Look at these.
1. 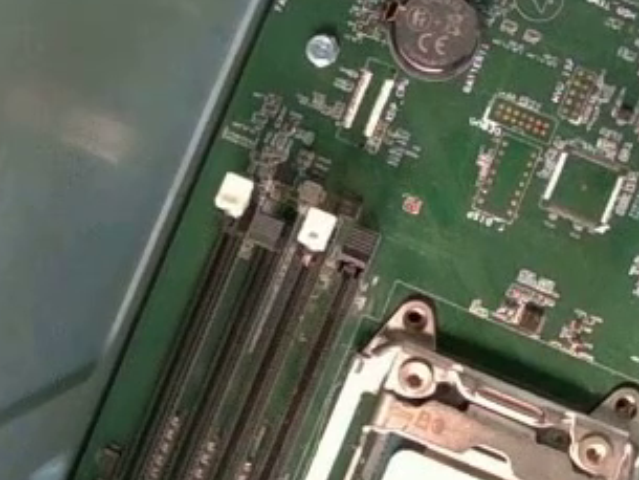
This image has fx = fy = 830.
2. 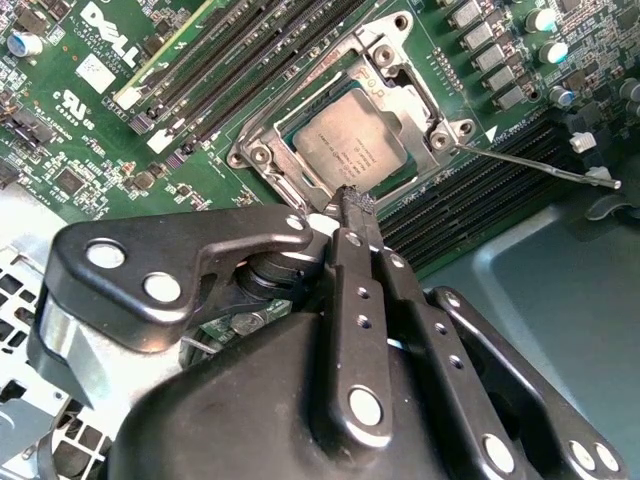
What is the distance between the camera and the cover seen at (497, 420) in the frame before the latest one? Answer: 19.8 cm
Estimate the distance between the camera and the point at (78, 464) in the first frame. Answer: 21.5 cm
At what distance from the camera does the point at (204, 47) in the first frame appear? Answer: 18.0 cm
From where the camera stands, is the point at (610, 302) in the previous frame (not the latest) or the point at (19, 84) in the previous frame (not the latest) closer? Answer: the point at (19, 84) in the previous frame (not the latest)
